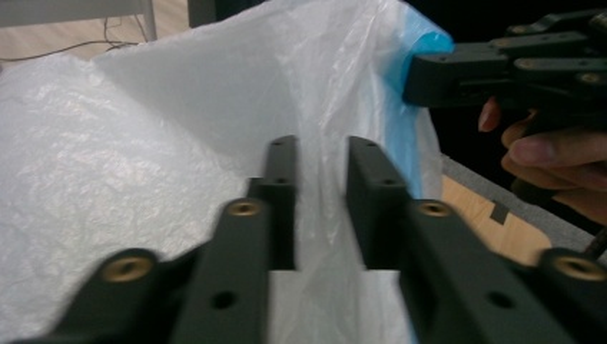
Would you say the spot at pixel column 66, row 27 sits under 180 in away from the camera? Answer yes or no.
Yes
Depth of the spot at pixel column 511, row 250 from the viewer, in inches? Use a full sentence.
Measured from the camera, the spot at pixel column 511, row 250 is 16.3 in away.
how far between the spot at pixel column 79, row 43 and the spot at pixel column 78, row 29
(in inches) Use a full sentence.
Measured in 3D, the distance from the spot at pixel column 79, row 43 to the spot at pixel column 78, row 29 is 8.0 in.
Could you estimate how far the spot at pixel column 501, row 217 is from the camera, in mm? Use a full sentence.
Measured from the camera, the spot at pixel column 501, row 217 is 456 mm away.
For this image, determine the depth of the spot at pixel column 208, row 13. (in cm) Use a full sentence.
The spot at pixel column 208, row 13 has a depth from the camera of 172.1 cm.
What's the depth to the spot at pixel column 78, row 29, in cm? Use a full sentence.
The spot at pixel column 78, row 29 appears at a camera distance of 195.0 cm.
